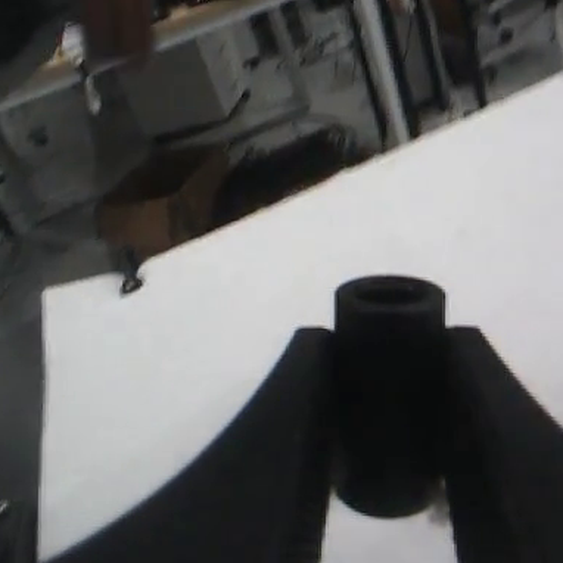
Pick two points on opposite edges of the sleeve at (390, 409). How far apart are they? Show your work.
Real size ≈ 3.5 cm
Edge pixels: (389, 276), (392, 517)
Size in pixels = sqrt((392 - 389)^2 + (517 - 276)^2) = 241 px
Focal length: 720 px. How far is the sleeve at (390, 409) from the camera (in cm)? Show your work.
Distance from the camera = focal length * real size / size in pixels = 720 * 3.5 / 241 = 10.5 cm
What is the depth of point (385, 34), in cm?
193.7
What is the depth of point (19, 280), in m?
2.481
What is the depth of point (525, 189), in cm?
66.2
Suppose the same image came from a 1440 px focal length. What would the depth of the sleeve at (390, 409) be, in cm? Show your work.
Distance from the camera = focal length * real size / size in pixels = 1440 * 3.5 / 241 = 20.9 cm
